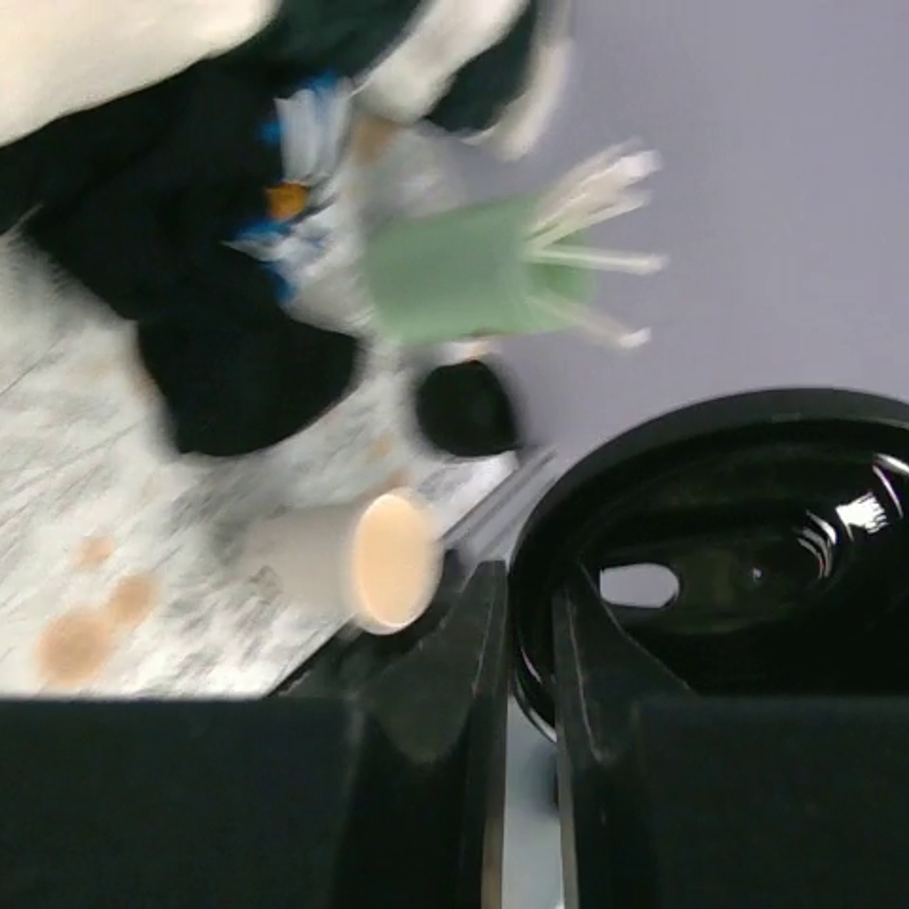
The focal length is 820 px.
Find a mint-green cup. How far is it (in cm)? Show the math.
Position in the image: (453, 275)
Endpoints: (464, 206), (490, 336)
Size in the image = √((490 - 464)² + (336 - 206)²) = 133 px
Actual size ≈ 10.2 cm
Distance = focal length · actual size / size in the image = 820 · 10.2 / 133 = 62.9 cm
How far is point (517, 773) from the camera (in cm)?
87.5
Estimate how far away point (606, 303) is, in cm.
85.7
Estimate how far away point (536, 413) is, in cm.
94.8
